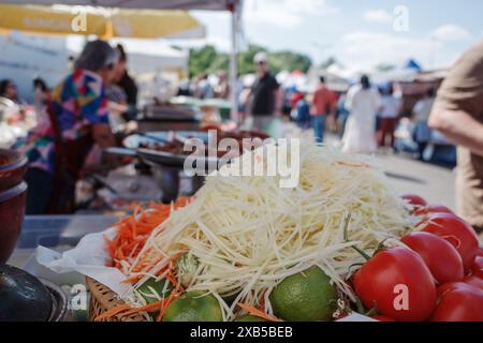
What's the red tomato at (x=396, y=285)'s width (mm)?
~69 mm
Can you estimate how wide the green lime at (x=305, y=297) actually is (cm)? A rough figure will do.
~6 cm
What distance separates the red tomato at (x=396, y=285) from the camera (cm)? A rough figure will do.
~57 cm
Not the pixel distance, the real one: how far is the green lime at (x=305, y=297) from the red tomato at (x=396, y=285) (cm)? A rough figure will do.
~8 cm
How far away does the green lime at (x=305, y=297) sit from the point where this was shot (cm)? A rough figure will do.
~60 cm
